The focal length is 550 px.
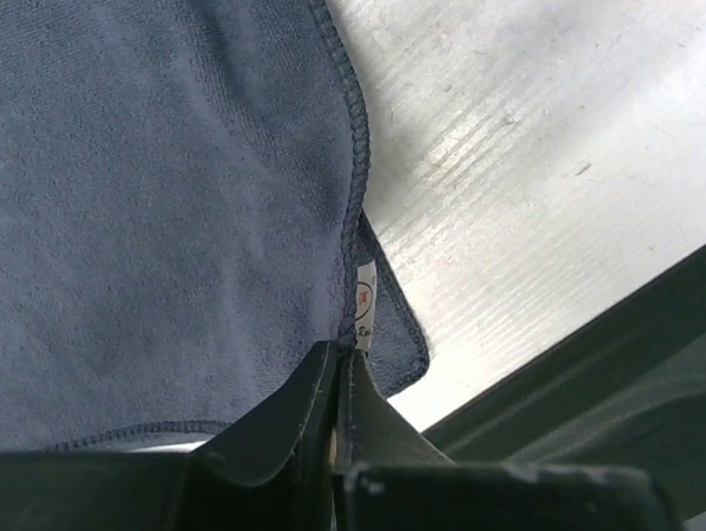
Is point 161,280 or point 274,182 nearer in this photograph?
point 274,182

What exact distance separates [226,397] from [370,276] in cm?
8.8

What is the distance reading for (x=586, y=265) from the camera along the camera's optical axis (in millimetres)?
212

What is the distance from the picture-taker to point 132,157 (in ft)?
0.652

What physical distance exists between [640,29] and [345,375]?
150 millimetres

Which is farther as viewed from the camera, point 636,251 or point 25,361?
point 25,361

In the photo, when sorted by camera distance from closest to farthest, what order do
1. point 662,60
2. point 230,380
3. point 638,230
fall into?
point 662,60 → point 638,230 → point 230,380

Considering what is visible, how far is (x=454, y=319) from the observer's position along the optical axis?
8.87 inches

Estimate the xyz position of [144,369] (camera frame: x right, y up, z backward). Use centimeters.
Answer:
(-9.2, -4.6, -23.9)

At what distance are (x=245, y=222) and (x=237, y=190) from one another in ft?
0.041

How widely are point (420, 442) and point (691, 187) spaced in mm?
172

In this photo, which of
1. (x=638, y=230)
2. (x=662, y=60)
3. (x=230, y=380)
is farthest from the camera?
(x=230, y=380)

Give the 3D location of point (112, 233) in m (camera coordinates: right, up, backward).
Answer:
(-0.093, 0.012, -0.211)

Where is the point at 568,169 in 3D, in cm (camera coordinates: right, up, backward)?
(7.8, 3.4, -19.8)

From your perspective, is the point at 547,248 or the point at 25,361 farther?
the point at 25,361

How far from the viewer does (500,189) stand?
0.202 meters

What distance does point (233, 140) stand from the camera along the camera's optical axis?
19.2 centimetres

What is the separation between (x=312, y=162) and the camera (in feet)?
0.641

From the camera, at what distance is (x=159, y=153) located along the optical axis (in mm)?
198

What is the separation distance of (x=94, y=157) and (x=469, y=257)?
144 mm

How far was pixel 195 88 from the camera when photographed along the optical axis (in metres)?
0.186

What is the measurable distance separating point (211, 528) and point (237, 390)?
208 millimetres

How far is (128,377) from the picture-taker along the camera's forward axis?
0.240 meters
